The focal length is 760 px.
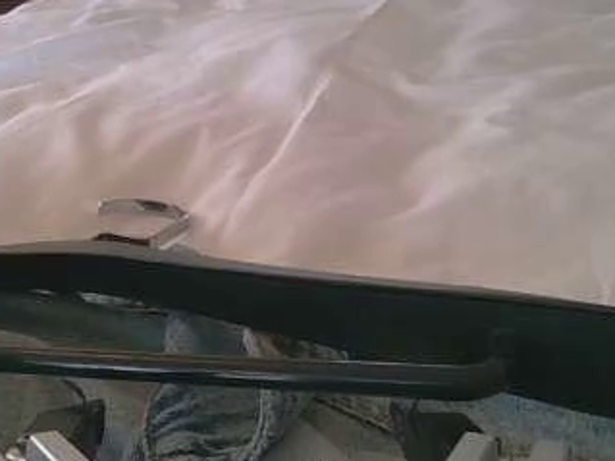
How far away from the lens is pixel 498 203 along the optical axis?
1.325 ft

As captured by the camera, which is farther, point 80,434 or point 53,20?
point 53,20

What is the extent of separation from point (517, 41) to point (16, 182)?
47.6 centimetres

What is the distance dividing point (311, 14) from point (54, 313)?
547mm

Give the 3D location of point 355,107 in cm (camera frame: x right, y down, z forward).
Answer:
(3.2, -8.6, 53.6)

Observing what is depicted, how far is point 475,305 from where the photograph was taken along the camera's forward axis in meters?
0.214

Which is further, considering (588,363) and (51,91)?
(51,91)

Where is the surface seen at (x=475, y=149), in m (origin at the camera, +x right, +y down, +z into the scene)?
(0.100, -0.049, 0.471)

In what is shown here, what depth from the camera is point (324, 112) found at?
1.716 feet

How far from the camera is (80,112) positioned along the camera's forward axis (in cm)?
52.8

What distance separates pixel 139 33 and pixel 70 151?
338 mm

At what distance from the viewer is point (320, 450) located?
24.0 cm

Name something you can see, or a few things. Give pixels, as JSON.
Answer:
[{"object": "clothes hanger", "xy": [261, 313]}]

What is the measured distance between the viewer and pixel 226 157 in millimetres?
464

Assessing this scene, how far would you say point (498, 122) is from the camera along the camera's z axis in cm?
51.2

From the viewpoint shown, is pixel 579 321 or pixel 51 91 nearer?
pixel 579 321

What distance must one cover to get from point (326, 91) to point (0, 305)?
0.318 m

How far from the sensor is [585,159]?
45.2cm
